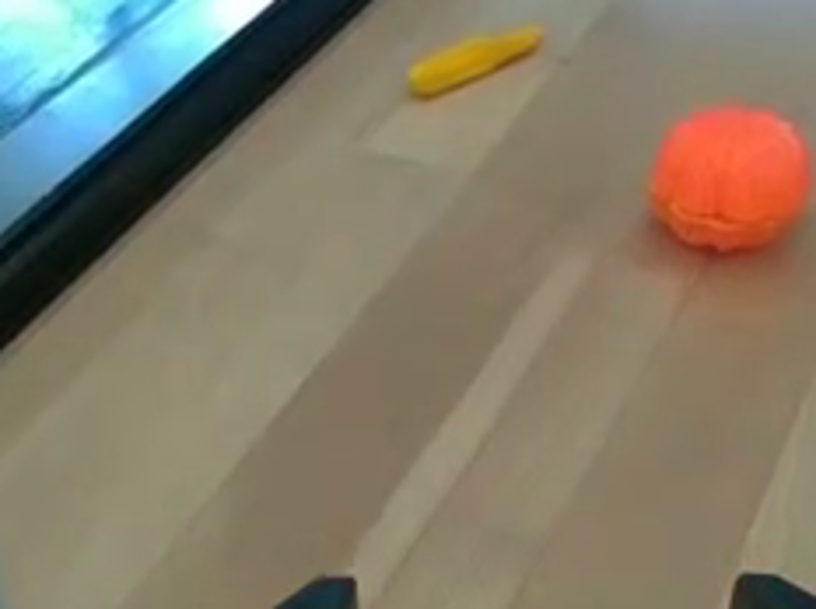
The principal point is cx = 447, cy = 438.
Q: Give the position of the dimpled orange ball in the camera frame (x right, y down, z forward), in mm.
A: (91, -82, 366)
